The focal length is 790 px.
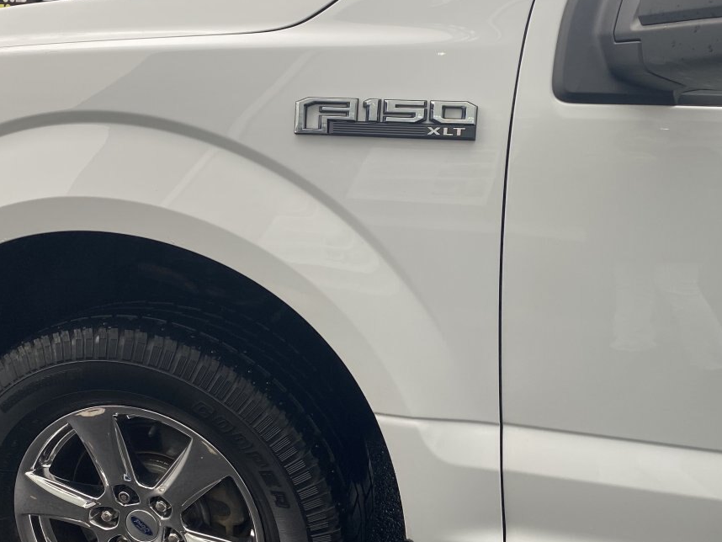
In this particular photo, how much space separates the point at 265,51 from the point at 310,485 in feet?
2.73

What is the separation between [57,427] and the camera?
1.69 m

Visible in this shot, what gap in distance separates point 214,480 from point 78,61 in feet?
2.85

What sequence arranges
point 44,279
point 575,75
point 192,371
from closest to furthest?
point 575,75, point 192,371, point 44,279

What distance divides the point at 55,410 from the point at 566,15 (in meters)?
1.27

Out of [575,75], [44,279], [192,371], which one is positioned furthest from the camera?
[44,279]

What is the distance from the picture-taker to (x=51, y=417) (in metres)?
1.68

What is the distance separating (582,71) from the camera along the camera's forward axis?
50.6 inches

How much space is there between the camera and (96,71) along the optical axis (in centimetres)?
150

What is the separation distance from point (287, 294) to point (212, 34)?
0.50 meters

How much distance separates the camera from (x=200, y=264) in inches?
66.8

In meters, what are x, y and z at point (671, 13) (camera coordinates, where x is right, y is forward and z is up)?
(0.43, 1.08, 0.35)

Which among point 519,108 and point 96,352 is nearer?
point 519,108

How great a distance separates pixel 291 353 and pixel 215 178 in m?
0.41

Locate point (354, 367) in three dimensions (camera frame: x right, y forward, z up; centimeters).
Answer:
(-1, 146, -18)

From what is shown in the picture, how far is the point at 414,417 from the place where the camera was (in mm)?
1450

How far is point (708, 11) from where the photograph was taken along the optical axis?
1.04m

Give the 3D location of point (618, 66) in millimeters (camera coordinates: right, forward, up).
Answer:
(406, 1245, 323)

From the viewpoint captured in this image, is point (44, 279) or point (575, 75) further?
point (44, 279)

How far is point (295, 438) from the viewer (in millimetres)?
1550

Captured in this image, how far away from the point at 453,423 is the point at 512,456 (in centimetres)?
12

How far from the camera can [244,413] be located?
5.07 feet

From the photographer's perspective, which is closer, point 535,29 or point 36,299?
point 535,29
